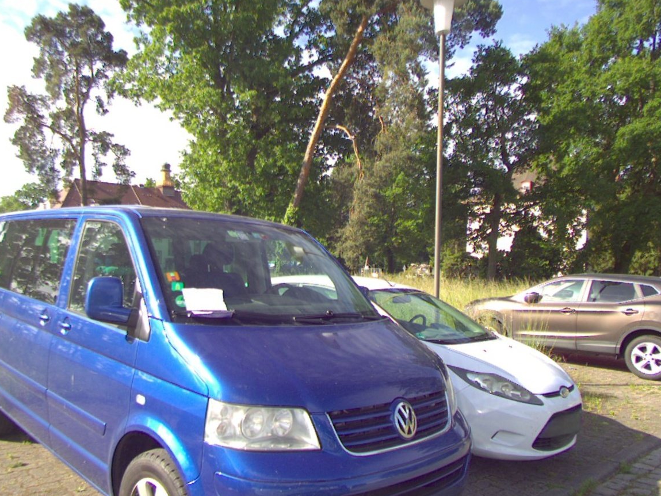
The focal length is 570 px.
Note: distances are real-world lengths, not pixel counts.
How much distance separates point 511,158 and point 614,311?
1367 inches

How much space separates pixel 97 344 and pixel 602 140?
5539 cm

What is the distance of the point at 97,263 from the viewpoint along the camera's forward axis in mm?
3547

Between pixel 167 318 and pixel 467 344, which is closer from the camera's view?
pixel 167 318

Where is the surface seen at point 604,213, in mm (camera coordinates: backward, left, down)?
(-39962, -17878, -2076)

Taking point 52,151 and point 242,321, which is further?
point 52,151

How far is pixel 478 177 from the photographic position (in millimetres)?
38921

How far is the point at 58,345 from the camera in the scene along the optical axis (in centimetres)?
342

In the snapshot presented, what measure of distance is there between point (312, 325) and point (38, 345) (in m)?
2.08

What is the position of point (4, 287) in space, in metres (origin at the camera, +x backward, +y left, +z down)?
(-4.47, 2.70, 0.31)

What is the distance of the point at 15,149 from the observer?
43.0m

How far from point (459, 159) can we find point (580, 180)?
770 centimetres

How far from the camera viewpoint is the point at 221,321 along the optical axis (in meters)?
2.80

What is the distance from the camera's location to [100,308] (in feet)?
9.10

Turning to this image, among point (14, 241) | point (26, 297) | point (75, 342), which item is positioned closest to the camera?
point (75, 342)

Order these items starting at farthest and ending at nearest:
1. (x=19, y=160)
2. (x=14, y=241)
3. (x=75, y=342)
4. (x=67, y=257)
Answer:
1. (x=19, y=160)
2. (x=14, y=241)
3. (x=67, y=257)
4. (x=75, y=342)

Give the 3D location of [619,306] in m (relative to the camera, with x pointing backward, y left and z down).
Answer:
(-9.77, -4.64, 0.93)

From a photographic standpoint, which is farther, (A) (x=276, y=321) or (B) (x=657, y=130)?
(B) (x=657, y=130)

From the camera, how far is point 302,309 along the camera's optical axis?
324 centimetres

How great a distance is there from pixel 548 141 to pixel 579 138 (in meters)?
11.7

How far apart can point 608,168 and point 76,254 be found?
165ft

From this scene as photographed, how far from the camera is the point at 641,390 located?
27.4 feet

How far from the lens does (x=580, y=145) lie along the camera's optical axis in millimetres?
50478
